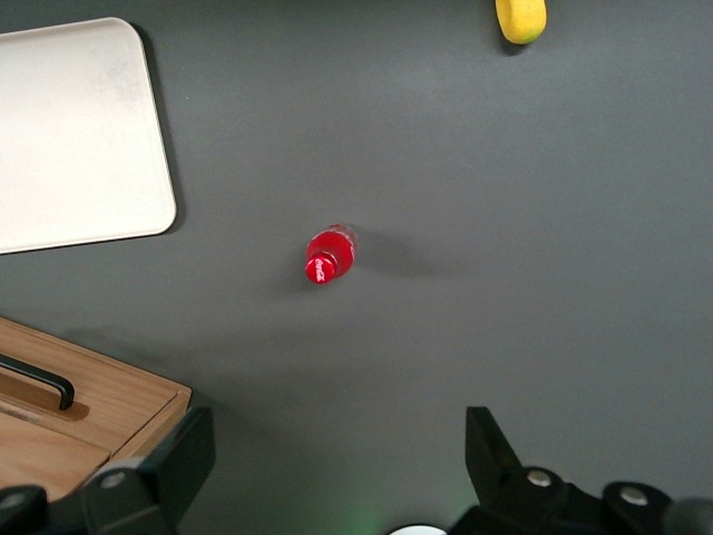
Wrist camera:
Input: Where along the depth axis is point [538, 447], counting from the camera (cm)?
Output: 62.9
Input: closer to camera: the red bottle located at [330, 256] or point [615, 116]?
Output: red bottle located at [330, 256]
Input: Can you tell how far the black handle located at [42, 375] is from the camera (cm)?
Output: 50.0
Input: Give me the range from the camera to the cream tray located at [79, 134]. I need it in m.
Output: 0.562
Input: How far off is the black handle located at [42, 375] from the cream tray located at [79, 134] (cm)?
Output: 30.9
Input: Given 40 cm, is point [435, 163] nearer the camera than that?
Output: No
